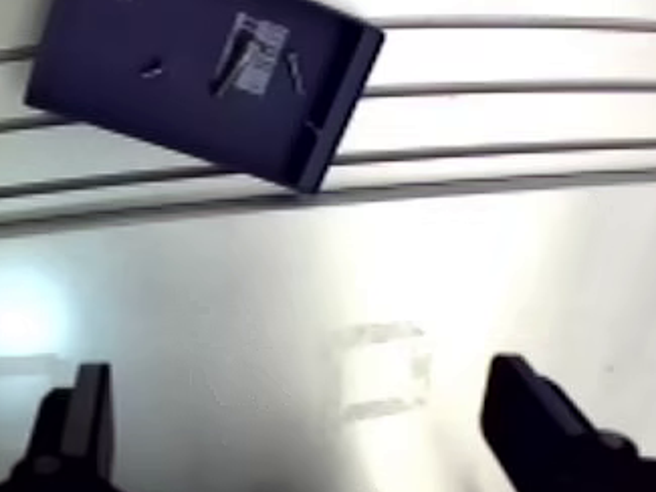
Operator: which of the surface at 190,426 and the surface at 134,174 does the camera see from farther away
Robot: surface at 190,426
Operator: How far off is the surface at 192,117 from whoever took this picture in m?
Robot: 0.522
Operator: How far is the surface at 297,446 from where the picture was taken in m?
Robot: 0.665
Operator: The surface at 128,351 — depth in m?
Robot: 0.582
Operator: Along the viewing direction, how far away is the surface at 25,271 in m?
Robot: 0.538
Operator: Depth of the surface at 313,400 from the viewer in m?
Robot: 0.645
